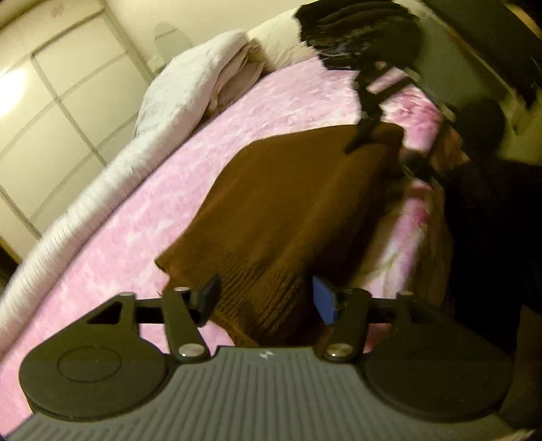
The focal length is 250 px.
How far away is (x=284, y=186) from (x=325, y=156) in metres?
0.06

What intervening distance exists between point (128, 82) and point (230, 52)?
1.36 metres

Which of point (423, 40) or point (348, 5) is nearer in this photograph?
point (423, 40)

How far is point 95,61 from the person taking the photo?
4.922 feet

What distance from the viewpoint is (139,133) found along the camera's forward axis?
1.23m

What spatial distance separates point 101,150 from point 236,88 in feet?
4.35

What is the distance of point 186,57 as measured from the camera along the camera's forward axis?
107.7 cm

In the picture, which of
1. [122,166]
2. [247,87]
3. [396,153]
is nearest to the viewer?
[396,153]

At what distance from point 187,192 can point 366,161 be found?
400 mm

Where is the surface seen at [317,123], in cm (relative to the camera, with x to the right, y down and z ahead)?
(9.2, -16.7, 43.2)

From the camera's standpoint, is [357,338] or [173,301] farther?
[173,301]

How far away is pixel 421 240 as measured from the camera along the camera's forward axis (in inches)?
7.06

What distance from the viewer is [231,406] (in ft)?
0.13

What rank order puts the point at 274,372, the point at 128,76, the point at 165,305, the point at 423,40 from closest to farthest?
1. the point at 274,372
2. the point at 165,305
3. the point at 423,40
4. the point at 128,76

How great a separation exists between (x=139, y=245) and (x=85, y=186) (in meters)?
1.63

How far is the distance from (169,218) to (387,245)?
40.4 cm

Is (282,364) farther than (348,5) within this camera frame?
No

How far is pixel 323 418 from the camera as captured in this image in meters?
0.04

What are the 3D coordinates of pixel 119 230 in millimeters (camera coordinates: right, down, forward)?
(-402, 42, 596)

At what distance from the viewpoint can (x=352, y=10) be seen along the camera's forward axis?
50.9cm

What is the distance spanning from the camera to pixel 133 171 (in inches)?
30.98

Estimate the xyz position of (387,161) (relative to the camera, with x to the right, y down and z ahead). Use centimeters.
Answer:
(11.9, -5.3, 22.5)

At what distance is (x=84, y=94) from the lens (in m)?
1.49
